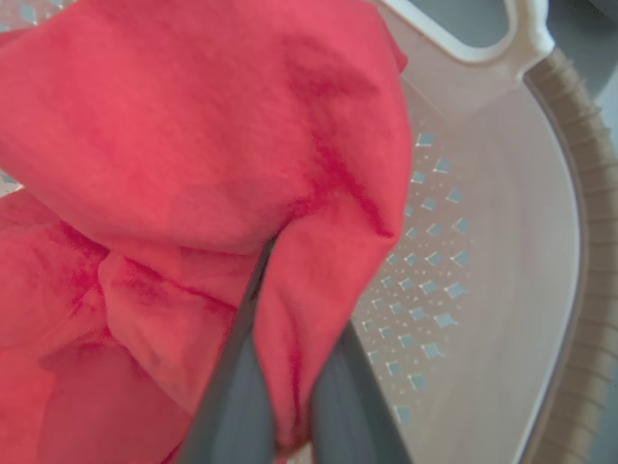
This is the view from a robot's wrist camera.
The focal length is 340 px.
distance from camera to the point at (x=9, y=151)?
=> Around 3.6 inches
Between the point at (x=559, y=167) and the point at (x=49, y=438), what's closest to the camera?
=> The point at (x=559, y=167)
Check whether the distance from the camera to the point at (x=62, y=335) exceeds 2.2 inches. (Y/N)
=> Y
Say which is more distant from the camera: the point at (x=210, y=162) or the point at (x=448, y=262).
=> The point at (x=448, y=262)
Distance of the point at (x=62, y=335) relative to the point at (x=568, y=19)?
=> Around 17.5 inches
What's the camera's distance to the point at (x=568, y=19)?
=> Around 11.7 inches
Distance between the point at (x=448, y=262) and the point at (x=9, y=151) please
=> Around 5.9 inches
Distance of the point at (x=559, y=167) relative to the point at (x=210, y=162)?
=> Around 3.9 inches
